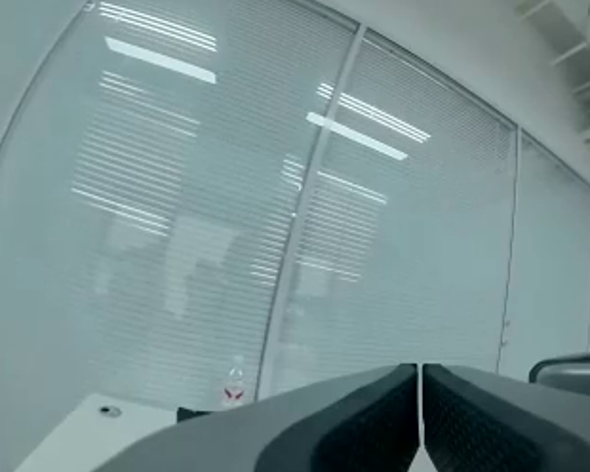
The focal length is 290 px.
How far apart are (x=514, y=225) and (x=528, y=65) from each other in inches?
50.39

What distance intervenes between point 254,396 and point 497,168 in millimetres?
1499

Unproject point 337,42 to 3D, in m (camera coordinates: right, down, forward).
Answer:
(0.129, -0.832, 1.110)

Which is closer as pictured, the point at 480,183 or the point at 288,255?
the point at 288,255

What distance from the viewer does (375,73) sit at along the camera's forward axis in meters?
1.137

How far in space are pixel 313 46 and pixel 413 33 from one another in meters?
0.569

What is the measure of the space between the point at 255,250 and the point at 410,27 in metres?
1.300

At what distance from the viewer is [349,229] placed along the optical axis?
1.036 meters

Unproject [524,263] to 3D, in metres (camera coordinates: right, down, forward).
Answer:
(1.159, 0.159, 1.156)

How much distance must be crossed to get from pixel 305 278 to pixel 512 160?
1292mm

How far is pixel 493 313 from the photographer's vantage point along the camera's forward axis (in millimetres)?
1088

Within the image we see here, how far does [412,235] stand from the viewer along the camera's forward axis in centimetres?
107.4

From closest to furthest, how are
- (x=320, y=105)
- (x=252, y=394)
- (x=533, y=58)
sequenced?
(x=252, y=394) < (x=320, y=105) < (x=533, y=58)

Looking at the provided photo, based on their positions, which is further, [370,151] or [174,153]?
[370,151]

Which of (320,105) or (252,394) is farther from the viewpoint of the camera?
(320,105)

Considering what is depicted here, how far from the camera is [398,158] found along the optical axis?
1.107 meters

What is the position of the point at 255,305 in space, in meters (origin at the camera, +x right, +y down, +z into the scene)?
(-0.130, 0.221, 0.962)

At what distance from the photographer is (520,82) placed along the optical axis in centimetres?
131.7

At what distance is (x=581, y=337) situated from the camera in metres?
1.204

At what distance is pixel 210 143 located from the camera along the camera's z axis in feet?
3.224

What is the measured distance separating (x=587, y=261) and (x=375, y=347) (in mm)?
1719

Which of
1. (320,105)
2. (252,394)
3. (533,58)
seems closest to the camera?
(252,394)

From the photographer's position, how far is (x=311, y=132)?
105.4 centimetres
